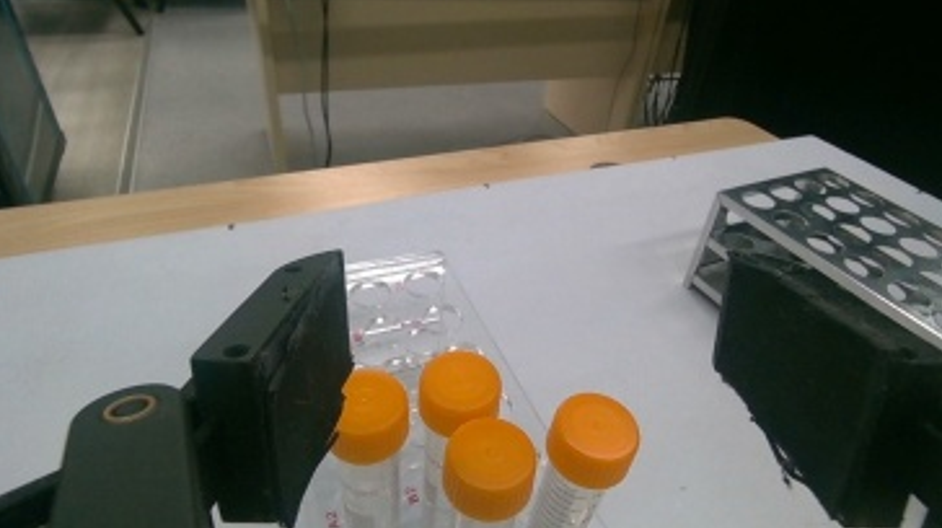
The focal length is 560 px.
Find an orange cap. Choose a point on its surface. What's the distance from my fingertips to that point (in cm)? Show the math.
Where the fingertips would meet: at (526, 289), depth: about 11.2 cm
Orange cap: at (490, 467), depth: about 12.3 cm
Forward = object depth - fingertip depth = 12.3 - 11.2 = 1.1 cm
Right of the fingertips: about -0.7 cm
Down from the fingertips: about 3.9 cm
Distance = sqrt(forward^2 + right^2 + down^2) = sqrt(1.1^2 + (-0.7)^2 + 3.9^2) = 4.1 cm
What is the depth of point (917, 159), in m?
0.986
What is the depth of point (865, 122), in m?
1.072
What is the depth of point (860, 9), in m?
1.060
